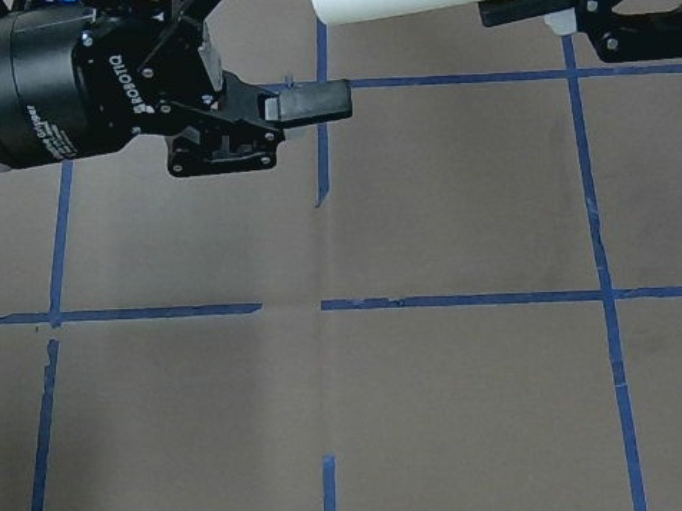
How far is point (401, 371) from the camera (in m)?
0.855
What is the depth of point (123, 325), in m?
0.883
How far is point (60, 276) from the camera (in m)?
0.910
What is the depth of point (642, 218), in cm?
90.3
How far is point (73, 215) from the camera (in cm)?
93.9
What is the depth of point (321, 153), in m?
0.947
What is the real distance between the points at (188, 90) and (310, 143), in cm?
46.6
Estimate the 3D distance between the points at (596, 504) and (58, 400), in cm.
45.7
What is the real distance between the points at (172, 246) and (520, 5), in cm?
54.9
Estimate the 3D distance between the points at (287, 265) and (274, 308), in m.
0.043
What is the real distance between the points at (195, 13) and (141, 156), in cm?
52.2
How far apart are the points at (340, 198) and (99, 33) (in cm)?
48.8
